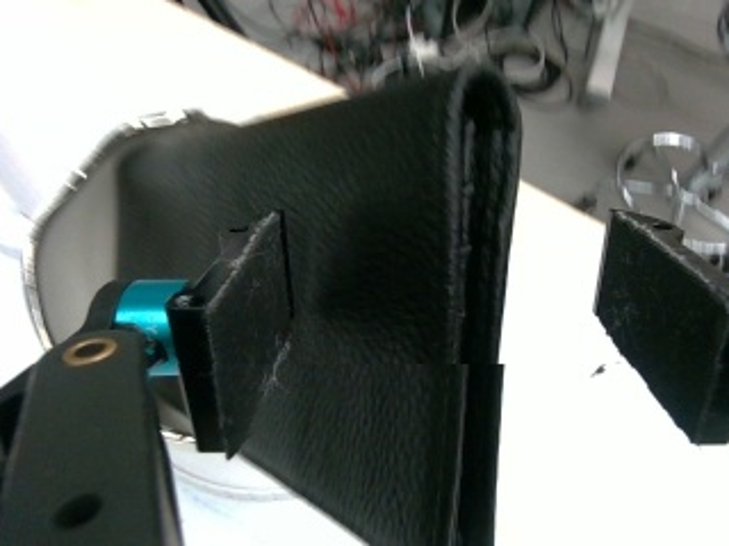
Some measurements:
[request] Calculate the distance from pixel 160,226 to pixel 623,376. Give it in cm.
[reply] In the real scene, pixel 160,226 and pixel 623,376 are separated by 24.4cm, point to point.
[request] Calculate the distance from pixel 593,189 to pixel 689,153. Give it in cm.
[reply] In the real scene, pixel 593,189 and pixel 689,153 are separated by 34.0cm, point to point.
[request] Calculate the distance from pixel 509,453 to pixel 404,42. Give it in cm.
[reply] In the real scene, pixel 509,453 and pixel 404,42 are separated by 136.6cm, point to point.
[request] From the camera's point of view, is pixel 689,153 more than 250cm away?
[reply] No.
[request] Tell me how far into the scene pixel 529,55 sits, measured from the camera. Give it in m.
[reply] The camera sees pixel 529,55 at a depth of 1.413m.
